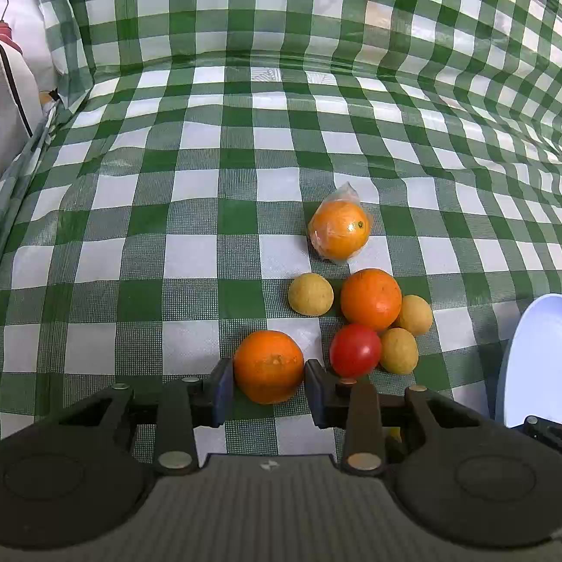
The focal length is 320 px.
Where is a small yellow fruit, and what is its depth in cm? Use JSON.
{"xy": [310, 293], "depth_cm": 18.3}
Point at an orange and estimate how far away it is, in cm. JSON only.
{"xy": [269, 362], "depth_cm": 14.3}
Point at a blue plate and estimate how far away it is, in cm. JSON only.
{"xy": [540, 367], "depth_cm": 19.3}
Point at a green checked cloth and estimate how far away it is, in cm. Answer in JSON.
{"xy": [206, 126], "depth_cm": 24.9}
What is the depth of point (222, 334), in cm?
18.2
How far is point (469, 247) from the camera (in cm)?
23.2
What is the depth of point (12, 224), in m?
0.188
